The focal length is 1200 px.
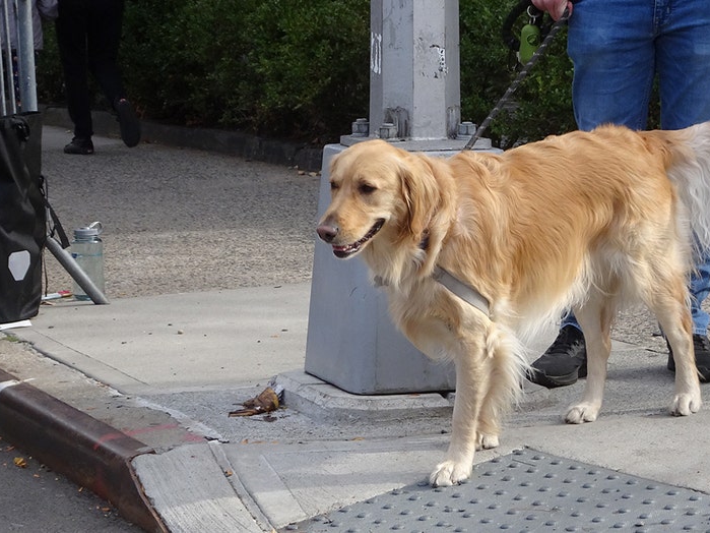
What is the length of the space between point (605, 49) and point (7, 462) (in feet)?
9.58

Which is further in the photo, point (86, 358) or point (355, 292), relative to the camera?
point (86, 358)

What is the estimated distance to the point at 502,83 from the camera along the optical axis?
10.6 meters

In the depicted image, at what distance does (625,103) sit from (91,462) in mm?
2627

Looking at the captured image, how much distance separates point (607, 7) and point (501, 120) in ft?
16.7

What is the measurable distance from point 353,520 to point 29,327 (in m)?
3.02

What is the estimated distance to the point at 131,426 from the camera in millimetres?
4408

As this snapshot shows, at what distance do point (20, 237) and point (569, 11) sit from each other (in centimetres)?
293

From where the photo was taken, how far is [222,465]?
4023mm

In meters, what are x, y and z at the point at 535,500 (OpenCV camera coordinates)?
(0.56, 0.73, 3.70)

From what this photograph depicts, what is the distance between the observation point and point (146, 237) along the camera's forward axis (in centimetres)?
852

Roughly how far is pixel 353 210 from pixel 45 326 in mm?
3002

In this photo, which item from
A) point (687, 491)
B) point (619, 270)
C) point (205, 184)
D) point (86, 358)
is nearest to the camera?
point (687, 491)

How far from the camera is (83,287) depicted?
6.62m

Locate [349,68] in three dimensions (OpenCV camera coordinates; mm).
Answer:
(-48, -1879, 11385)

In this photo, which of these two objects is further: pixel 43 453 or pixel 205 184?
pixel 205 184

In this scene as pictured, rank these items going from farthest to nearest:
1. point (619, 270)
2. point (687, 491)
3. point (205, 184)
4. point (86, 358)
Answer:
point (205, 184)
point (86, 358)
point (619, 270)
point (687, 491)

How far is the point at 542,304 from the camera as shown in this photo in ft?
14.0

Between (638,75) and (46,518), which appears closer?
(46,518)

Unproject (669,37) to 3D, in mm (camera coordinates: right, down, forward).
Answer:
(1311, -954, 4935)

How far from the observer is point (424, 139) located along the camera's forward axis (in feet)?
15.2

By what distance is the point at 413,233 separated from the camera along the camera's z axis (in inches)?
149

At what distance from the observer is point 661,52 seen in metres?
5.01
